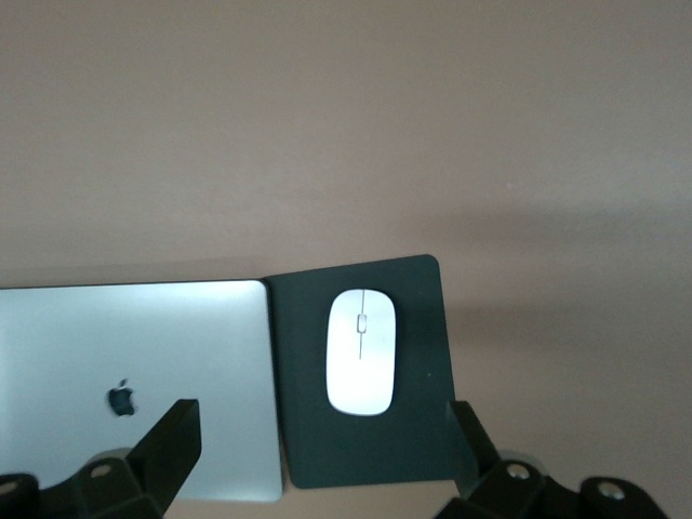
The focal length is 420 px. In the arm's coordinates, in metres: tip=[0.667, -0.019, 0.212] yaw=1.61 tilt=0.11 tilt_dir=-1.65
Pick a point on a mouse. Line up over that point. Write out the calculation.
Mouse: at (361, 329)
Going straight down, the gripper lands at: (362, 320)
Error right in the picture ≈ 0.000 m
Error up in the picture ≈ -0.008 m
Picture right, in the arm's axes = (cos(yaw), sin(yaw)) = (cos(1.61), sin(1.61)) = (-0.039, 0.999)
Picture up, in the arm's axes = (-sin(yaw), cos(yaw)) = (-0.999, -0.039)
Move = error right · picture right + error up · picture up = 0.000 · (-0.039, 0.999) + (-0.008) · (-0.999, -0.039) = (0.008, 0.000) m
Goal = tip + move = (0.667, -0.019) + (0.008, 0.000) = (0.675, -0.019) m
Length of the move = √(0.008² + 0.000²) = 0.008 m
Already lined up (within 0.02 m)? 0.008 < 0.02, so yes
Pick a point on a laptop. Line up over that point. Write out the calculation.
Laptop: at (100, 359)
Going straight down, the gripper lands at: (362, 320)
Error right in the picture ≈ -0.249 m
Error up in the picture ≈ -0.039 m
Picture right, in the arm's axes = (cos(yaw), sin(yaw)) = (cos(1.61), sin(1.61)) = (-0.039, 0.999)
Picture up, in the arm's axes = (-sin(yaw), cos(yaw)) = (-0.999, -0.039)
Move = error right · picture right + error up · picture up = -0.249 · (-0.039, 0.999) + (-0.039) · (-0.999, -0.039) = (0.049, -0.247) m
Goal = tip + move = (0.667, -0.019) + (0.049, -0.247) = (0.716, -0.266) m
Length of the move = √(0.049² + (-0.247)²) = 0.252 m
Already lined up (within 0.02 m)? 0.252 ≥ 0.02, so no
